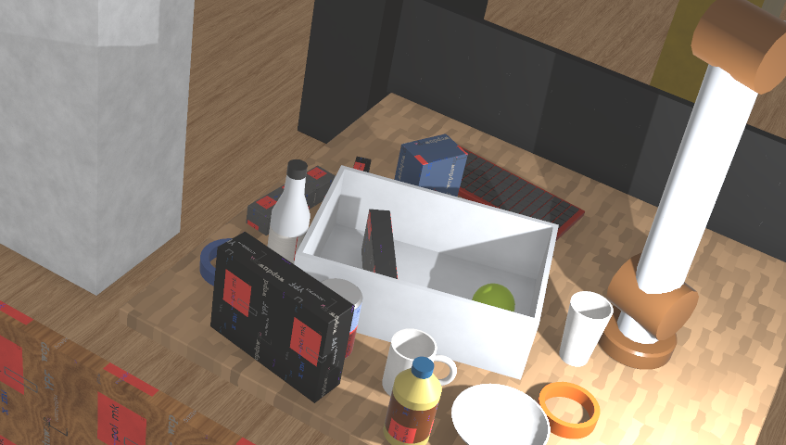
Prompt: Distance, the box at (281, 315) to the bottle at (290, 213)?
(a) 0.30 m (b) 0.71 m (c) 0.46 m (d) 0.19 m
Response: (d) 0.19 m

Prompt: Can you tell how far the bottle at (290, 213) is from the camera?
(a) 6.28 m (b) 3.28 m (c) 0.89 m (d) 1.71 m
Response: (d) 1.71 m

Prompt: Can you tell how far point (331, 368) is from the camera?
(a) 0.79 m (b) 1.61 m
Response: (b) 1.61 m

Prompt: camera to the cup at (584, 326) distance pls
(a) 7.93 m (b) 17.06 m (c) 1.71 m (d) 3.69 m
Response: (c) 1.71 m

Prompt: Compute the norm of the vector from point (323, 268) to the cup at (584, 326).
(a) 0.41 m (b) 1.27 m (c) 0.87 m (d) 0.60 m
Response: (a) 0.41 m

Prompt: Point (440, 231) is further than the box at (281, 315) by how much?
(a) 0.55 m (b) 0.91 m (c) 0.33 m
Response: (c) 0.33 m

